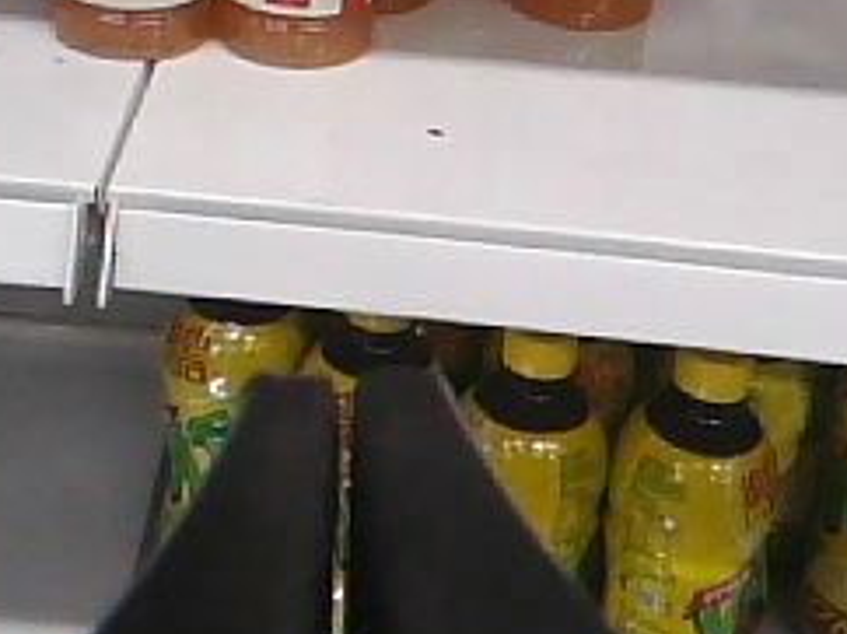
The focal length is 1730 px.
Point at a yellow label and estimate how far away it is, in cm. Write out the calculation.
Position in the image: (687, 516)
Edge pixels: (609, 556), (746, 585)
Apparent size = √((746 − 609)² + (585 − 556)²) = 140 px
True size ≈ 5.5 cm
Distance from the camera = focal length × true size / apparent size = 1730 × 5.5 / 140 = 68.0 cm
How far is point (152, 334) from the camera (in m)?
1.026
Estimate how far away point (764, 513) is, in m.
0.710
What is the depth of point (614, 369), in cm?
71.8
